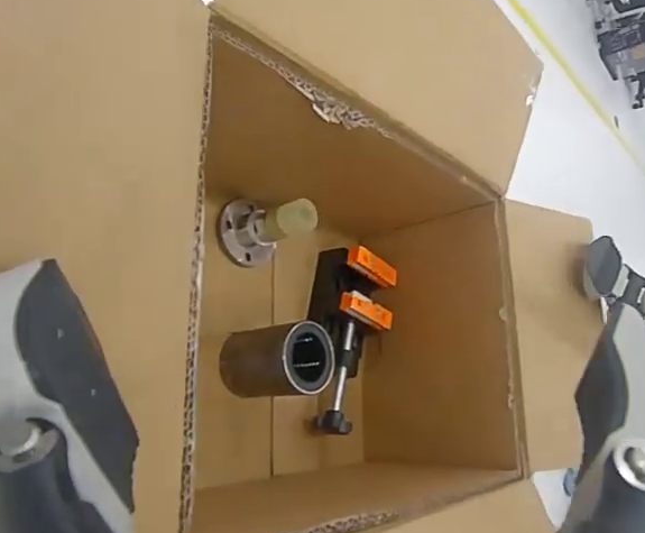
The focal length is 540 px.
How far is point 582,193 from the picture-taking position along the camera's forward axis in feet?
10.74

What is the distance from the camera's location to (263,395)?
1.299ft

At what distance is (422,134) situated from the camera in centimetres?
35.1

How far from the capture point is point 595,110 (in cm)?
382.4

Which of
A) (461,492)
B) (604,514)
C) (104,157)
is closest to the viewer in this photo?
(604,514)

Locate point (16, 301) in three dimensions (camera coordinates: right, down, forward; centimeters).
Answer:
(-5.5, 0.6, 9.8)

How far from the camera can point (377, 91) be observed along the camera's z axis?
12.49 inches

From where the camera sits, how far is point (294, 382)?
1.195 feet

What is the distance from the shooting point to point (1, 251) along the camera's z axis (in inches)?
4.80

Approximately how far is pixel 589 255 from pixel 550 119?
2935 mm

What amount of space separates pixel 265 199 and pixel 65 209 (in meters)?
0.30

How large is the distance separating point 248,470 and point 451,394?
0.18 metres

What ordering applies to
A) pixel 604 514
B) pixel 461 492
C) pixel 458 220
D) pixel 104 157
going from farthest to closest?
1. pixel 458 220
2. pixel 461 492
3. pixel 104 157
4. pixel 604 514

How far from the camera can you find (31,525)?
7.3 cm

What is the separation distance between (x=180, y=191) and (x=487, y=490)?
10.87 inches

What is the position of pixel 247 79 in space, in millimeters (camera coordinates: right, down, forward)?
(-38, -96, 280)

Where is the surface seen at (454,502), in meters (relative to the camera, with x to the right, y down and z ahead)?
(0.079, 0.142, 0.313)

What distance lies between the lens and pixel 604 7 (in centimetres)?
429.7

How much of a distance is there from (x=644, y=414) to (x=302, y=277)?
403mm

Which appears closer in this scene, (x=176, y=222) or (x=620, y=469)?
(x=620, y=469)

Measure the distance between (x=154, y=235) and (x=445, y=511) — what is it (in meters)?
0.23

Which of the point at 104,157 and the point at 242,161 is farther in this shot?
the point at 242,161

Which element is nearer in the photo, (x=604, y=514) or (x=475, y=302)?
(x=604, y=514)
